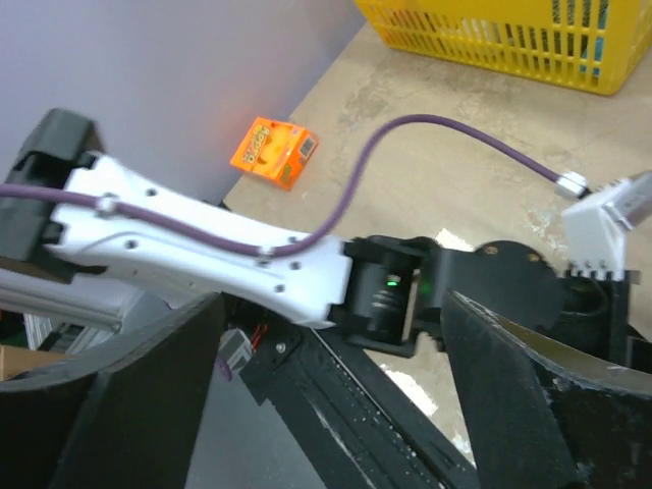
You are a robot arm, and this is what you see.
Do you think the surface at (370, 276) or the surface at (63, 455) is closer to the camera?
(1) the surface at (63, 455) (2) the surface at (370, 276)
1
Let me know how far beyond the surface at (474, 441) the surface at (115, 266) sits along the viewing direction.
(1) 0.281 metres (2) 1.306 metres (3) 0.606 metres (4) 0.131 metres
4
Please identify which of the surface at (584, 23) and the surface at (281, 278) is nearest the camera.
(1) the surface at (281, 278) (2) the surface at (584, 23)
1
Can you tell how far the surface at (580, 69) is from the camera?
(1) 0.281 metres (2) 0.464 metres
2
need distance the surface at (63, 455) to the surface at (580, 69)
(1) 0.575 metres (2) 1.128 metres
1
How far is it from the surface at (370, 276) over to the surface at (584, 23)?
(1) 0.766 metres (2) 0.362 metres
2
